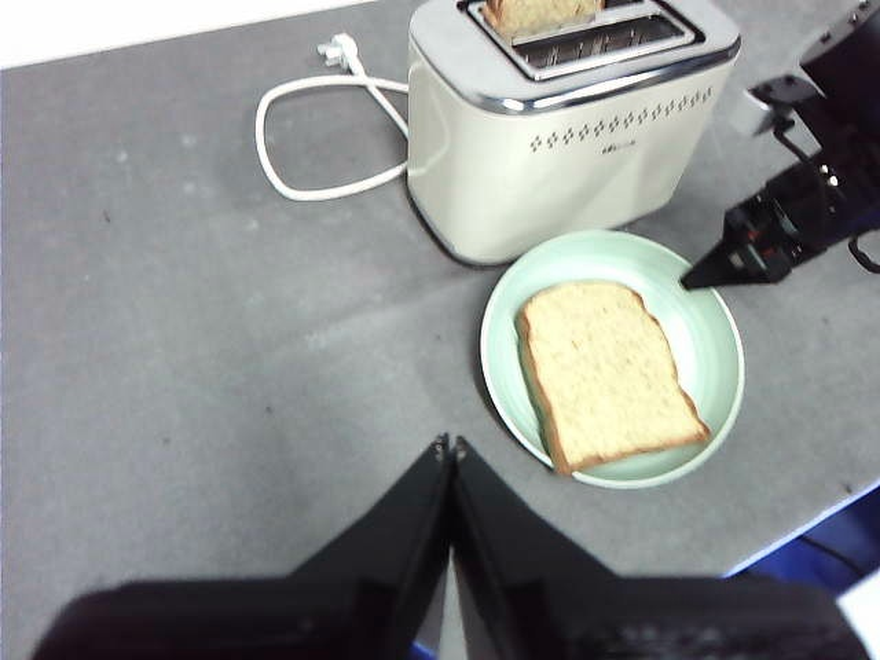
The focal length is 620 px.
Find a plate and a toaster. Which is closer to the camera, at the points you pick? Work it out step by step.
Plate: at (703, 343), depth ≈ 51.1 cm
Toaster: at (550, 151), depth ≈ 45.5 cm
Comparison: 45.5 < 51.1
Closer: toaster
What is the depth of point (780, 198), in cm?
41.9
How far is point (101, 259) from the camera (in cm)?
55.0
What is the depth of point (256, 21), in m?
0.787
